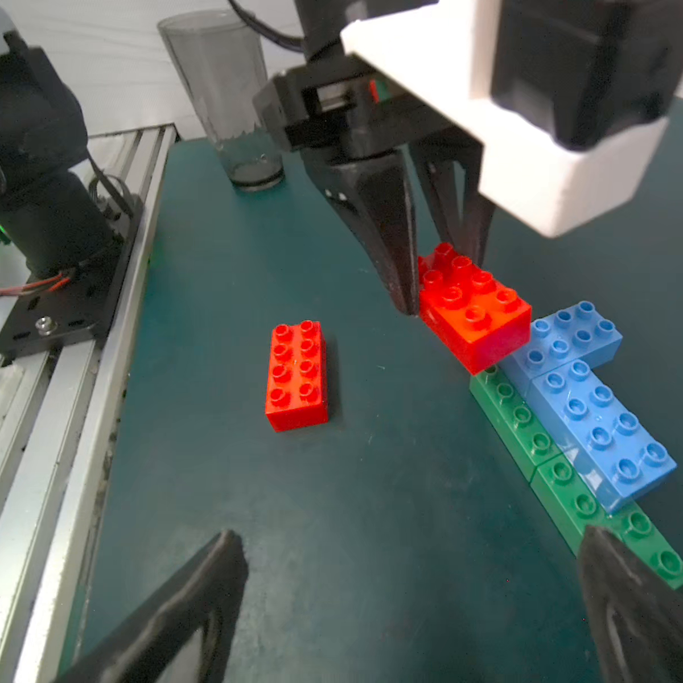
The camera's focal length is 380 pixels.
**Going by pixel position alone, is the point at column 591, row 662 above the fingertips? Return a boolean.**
False

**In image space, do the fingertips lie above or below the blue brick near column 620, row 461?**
Below

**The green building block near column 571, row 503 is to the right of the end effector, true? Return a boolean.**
True

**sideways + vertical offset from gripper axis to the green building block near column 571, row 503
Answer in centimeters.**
8.4 cm right and 6.3 cm down

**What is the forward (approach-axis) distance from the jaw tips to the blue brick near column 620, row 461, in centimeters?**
7.1 cm

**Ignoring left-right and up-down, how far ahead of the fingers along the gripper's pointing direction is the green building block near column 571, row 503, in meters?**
0.072 m

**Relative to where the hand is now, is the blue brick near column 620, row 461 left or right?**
Right

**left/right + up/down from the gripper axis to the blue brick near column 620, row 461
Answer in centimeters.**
10.1 cm right and 3.7 cm down

